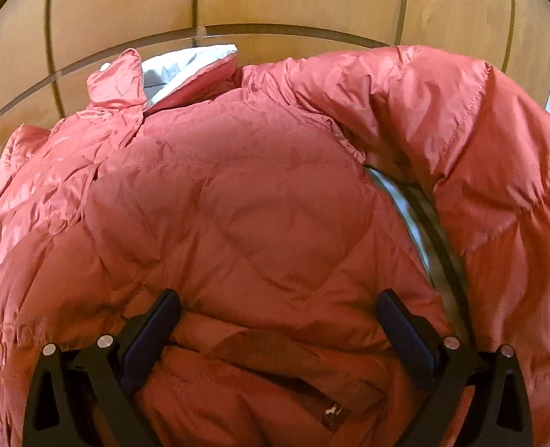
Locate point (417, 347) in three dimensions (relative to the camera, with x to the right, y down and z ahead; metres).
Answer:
(0.051, 0.044, 0.065)

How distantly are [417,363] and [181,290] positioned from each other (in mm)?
104

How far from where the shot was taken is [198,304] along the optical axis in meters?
0.098

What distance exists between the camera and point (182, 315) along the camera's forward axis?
0.322 ft

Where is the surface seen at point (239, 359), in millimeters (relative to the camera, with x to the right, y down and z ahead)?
(-14, 54, 83)

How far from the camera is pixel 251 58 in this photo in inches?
15.20

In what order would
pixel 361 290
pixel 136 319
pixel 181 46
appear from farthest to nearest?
pixel 181 46
pixel 361 290
pixel 136 319

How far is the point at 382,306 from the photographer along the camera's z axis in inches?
3.64

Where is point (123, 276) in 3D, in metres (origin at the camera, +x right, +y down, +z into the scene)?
(-0.077, 0.027, 0.100)

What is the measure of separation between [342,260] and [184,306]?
0.078 m

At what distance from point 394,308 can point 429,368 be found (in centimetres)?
3.3

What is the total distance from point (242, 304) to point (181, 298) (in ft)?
0.103

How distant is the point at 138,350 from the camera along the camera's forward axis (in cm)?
6.5

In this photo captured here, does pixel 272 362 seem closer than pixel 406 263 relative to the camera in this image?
Yes

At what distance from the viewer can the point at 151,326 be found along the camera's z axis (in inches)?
2.97

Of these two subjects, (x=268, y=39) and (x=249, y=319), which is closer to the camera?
(x=249, y=319)

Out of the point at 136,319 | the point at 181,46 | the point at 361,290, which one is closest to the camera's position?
the point at 136,319

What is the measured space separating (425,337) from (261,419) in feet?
0.226

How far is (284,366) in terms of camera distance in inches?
3.10

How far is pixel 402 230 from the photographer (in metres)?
0.124

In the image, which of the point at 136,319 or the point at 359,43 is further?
the point at 359,43

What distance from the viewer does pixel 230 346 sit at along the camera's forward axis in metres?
0.084

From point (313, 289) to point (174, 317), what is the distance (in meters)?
0.064
